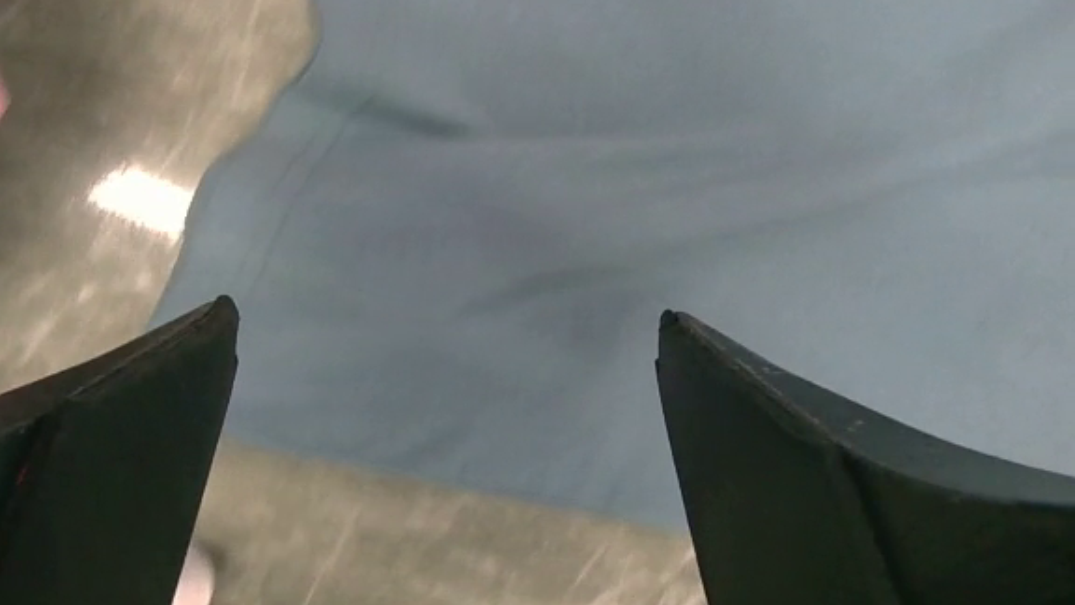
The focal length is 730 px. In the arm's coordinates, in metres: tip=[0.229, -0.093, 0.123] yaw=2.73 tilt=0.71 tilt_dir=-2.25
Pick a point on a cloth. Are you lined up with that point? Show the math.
Cloth: pixel (712, 53)
Where the gripper would land, going straight down: (390, 223)
Error right in the image ≈ 0.117 m
Error up in the image ≈ 0.060 m
Image right, in the arm's axes = (cos(yaw), sin(yaw)) = (cos(2.73), sin(2.73)) = (-0.916, 0.400)
Image up, in the arm's axes = (-sin(yaw), cos(yaw)) = (-0.400, -0.916)
Move = error right × image right + error up × image up = 0.117 × (-0.916, 0.400) + 0.060 × (-0.400, -0.916) = (-0.131, -0.008) m
New position = tip + move = (0.229, -0.093) + (-0.131, -0.008) = (0.098, -0.101) m
Length of the move = √((-0.131)² + (-0.008)²) = 0.131 m
Lined up (within 0.02 m)? 0.131 ≥ 0.02, so no
